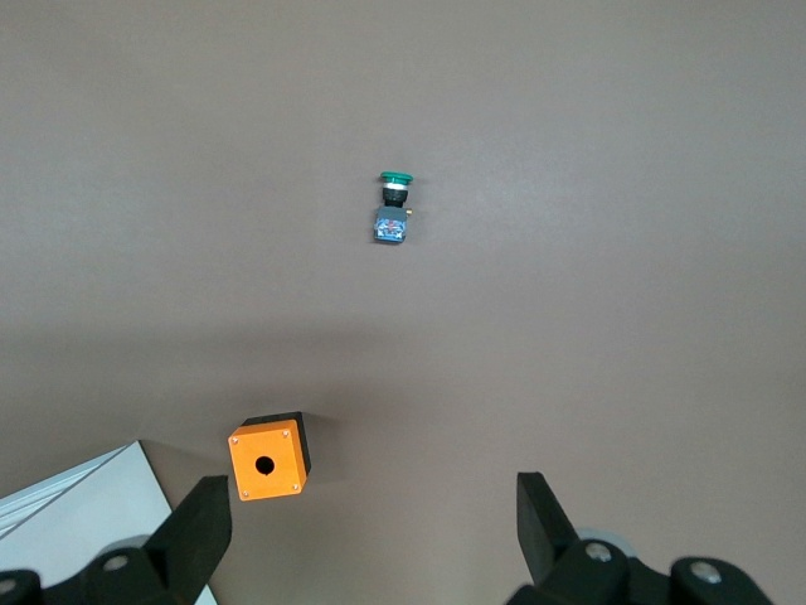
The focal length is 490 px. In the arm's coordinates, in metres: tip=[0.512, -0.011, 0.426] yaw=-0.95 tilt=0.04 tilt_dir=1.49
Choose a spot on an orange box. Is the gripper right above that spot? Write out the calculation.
Orange box: pixel (267, 446)
Where the gripper would land: (404, 321)
Error right in the picture ≈ -0.156 m
Error up in the picture ≈ -0.133 m
Picture right, in the arm's axes = (cos(yaw), sin(yaw)) = (cos(-0.95), sin(-0.95)) = (0.582, -0.813)
Picture up, in the arm's axes = (-sin(yaw), cos(yaw)) = (0.813, 0.582)
Move = error right × picture right + error up × picture up = -0.156 × (0.582, -0.813) + (-0.133) × (0.813, 0.582) = (-0.199, 0.049) m
Target = tip + move = (0.512, -0.011) + (-0.199, 0.049) = (0.313, 0.038) m
Distance to move = √((-0.199)² + 0.049²) = 0.205 m
Lined up (within 0.02 m)? 0.205 ≥ 0.02, so no
